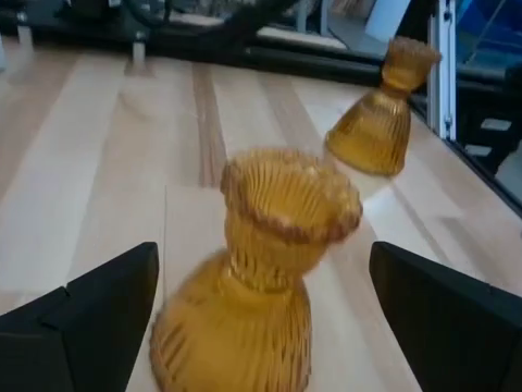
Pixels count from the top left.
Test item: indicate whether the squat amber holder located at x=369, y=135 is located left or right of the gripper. right
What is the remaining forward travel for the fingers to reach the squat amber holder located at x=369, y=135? 7.5 in
